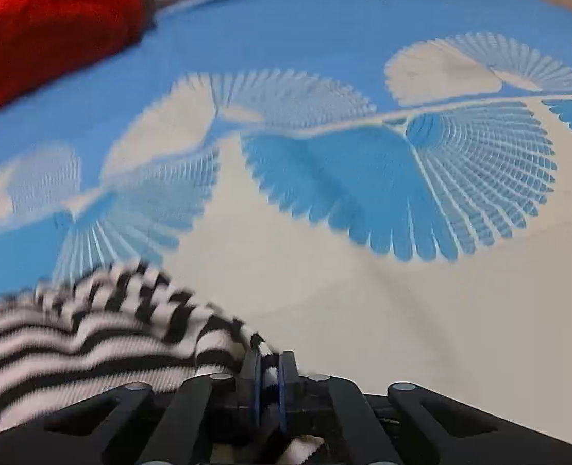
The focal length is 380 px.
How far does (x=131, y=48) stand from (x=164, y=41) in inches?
3.30

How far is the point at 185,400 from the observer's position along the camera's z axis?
8.0 centimetres

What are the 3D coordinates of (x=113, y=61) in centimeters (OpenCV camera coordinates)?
(-31.3, -32.4, 61.3)

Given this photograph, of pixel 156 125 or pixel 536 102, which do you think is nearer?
pixel 536 102

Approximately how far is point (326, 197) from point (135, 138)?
0.778ft

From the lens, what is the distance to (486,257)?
0.211 metres

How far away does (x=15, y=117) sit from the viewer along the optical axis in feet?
1.887

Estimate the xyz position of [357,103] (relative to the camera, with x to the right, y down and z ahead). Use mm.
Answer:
(68, -123, 346)

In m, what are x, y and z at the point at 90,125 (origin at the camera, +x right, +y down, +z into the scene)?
(-0.252, -0.145, 0.443)

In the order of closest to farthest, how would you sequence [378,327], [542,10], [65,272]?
[378,327]
[65,272]
[542,10]

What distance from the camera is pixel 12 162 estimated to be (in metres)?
0.446

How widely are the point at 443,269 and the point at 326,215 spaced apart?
0.084 meters

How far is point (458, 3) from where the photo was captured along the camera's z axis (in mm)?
526

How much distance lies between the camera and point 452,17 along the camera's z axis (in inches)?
18.90

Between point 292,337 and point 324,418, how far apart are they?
0.115 m

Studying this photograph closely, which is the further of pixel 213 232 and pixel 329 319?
pixel 213 232

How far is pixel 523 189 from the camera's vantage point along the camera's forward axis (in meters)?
0.242

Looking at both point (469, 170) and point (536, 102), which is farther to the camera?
point (536, 102)

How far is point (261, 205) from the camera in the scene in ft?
0.888

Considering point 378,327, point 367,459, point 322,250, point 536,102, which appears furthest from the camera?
point 536,102

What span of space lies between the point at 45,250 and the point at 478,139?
0.386 meters

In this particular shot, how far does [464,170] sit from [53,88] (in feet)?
2.376

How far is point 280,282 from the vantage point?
0.224 meters
